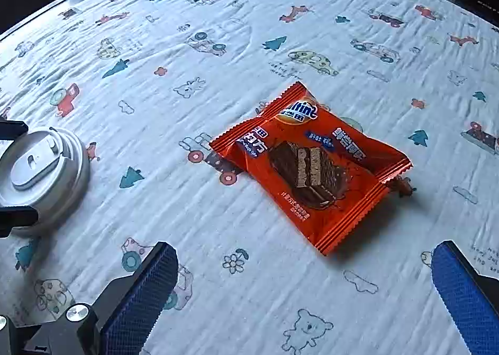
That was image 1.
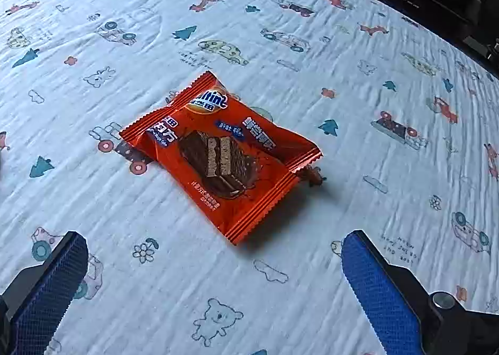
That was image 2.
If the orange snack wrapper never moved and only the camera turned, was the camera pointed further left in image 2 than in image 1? no
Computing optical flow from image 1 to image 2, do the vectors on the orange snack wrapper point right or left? left
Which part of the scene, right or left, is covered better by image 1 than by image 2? left
